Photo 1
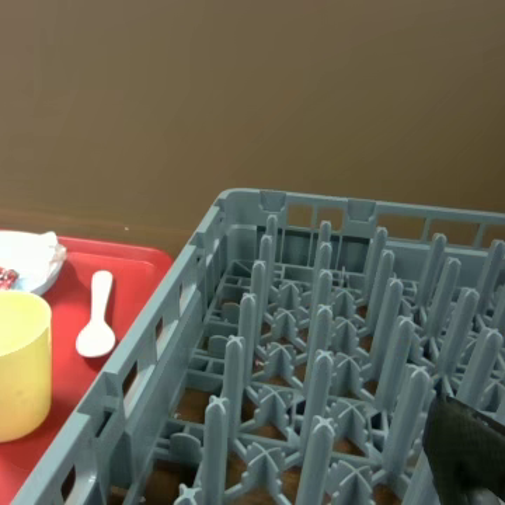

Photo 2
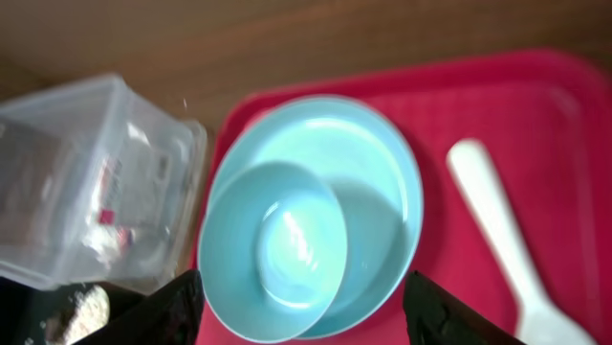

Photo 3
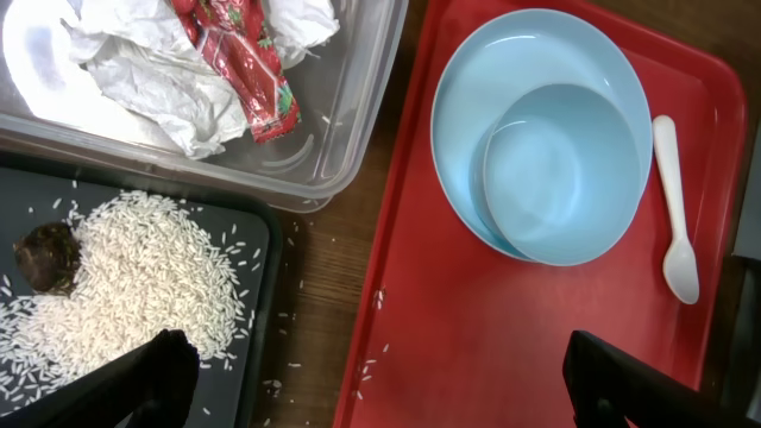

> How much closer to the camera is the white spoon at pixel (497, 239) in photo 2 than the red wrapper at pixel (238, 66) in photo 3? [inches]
1.6
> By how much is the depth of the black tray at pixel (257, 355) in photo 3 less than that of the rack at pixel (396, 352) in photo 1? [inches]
2.1
